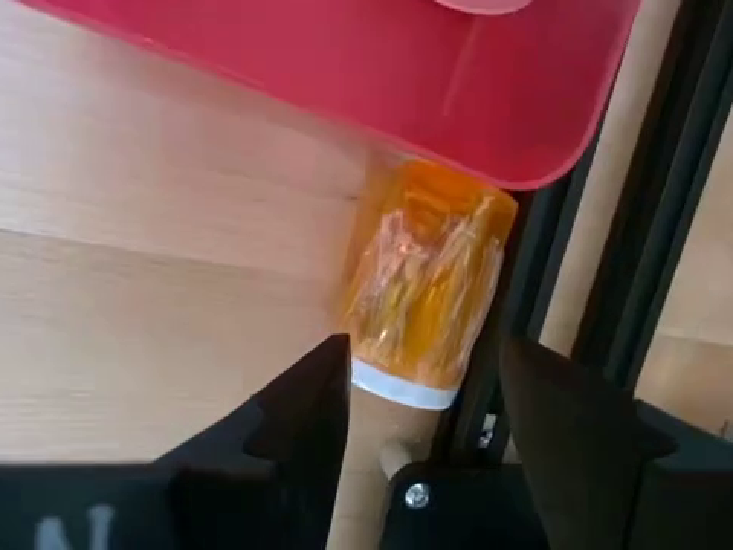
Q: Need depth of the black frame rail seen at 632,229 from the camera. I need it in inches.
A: 7.4 inches.
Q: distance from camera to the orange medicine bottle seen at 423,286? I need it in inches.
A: 6.2 inches.
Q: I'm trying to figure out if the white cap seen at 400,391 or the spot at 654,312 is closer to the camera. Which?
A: The white cap seen at 400,391.
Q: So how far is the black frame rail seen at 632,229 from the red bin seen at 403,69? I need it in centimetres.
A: 10.8 centimetres.
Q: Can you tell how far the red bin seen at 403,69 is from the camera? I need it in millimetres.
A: 159 millimetres.
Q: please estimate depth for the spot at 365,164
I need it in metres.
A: 0.164 metres.
